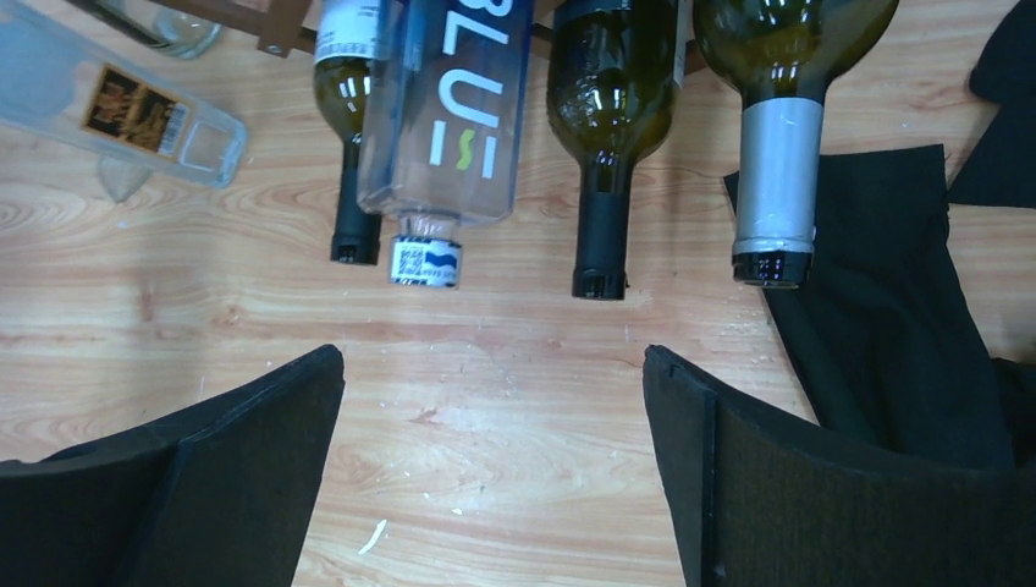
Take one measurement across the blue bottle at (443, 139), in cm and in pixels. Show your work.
Physical span ≈ 7.3 cm
Opposite edges: (363, 131), (518, 147)
Span in pixels = √((518 - 363)² + (147 - 131)²) = 156 px
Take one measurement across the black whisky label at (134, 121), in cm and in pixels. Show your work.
Physical span ≈ 4.2 cm
Opposite edges: (126, 143), (148, 86)
Span in pixels = √((148 - 126)² + (143 - 86)²) = 61 px
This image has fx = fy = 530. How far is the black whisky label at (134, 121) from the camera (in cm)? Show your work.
Distance = focal length · physical span / span in pixels = 530 · 4.2 / 61 = 36.5 cm
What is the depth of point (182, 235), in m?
0.461
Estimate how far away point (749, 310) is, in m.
0.344
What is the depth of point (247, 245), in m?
0.443
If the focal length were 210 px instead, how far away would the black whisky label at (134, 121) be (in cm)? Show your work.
Distance = focal length · physical span / span in pixels = 210 · 4.2 / 61 = 14.5 cm
